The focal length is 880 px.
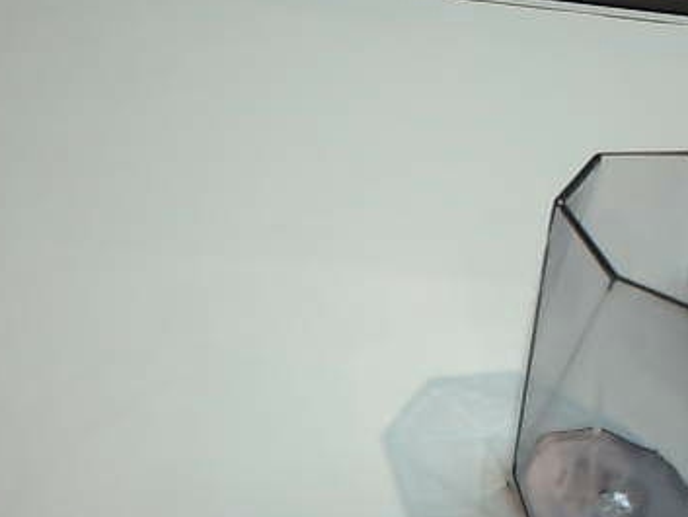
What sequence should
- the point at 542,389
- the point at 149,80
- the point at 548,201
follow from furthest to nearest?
the point at 149,80, the point at 548,201, the point at 542,389

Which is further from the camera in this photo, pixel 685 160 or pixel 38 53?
pixel 38 53

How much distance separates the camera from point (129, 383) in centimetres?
29.3

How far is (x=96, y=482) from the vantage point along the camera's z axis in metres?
0.260

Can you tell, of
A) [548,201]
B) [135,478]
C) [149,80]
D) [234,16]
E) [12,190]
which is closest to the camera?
[135,478]

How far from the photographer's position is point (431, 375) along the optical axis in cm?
31.0

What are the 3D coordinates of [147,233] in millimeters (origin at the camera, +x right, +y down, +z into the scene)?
(-78, -10, 359)

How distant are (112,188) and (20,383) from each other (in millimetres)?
117

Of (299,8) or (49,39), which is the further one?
(299,8)

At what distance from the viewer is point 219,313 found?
12.78 inches

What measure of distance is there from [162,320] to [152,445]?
0.058m

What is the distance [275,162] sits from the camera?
41.4 cm

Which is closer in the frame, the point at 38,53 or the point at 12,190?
the point at 12,190

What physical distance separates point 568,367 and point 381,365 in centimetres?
10.3

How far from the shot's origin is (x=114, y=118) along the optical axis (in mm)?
432

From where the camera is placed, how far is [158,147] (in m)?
0.414

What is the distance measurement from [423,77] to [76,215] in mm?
230

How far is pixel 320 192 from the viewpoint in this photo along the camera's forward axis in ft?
1.306

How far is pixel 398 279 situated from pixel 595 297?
0.159 meters

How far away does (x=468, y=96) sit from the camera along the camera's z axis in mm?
496

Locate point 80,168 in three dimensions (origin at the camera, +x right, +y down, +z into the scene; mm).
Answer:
(-114, -39, 393)

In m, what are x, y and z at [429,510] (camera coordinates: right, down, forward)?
(0.026, 0.075, 0.263)

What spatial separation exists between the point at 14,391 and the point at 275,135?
0.194 m
